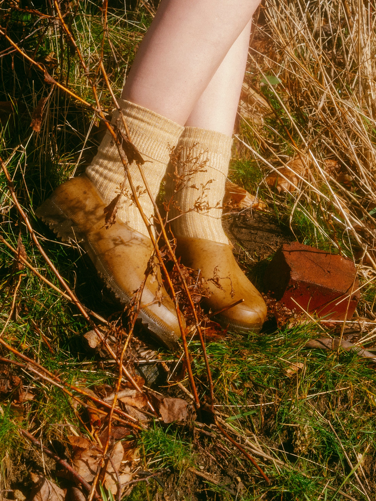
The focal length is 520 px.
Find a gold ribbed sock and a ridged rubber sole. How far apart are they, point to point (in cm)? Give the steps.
Gold ribbed sock: at (151, 152), depth ≈ 67.7 cm
Ridged rubber sole: at (80, 239), depth ≈ 67.7 cm
Gap across the image ≈ 14.6 cm
Depth gap = 67.7 - 67.7 = 0.0 cm
Straight-line distance = √(gap across the image² + depth gap²) = √(14.6² + 0.0²) = 14.6 cm
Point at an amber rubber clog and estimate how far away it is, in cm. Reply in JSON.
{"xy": [111, 252], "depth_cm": 66.4}
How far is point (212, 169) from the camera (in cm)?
76.4
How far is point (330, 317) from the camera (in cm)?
77.8
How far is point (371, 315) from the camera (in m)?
0.812
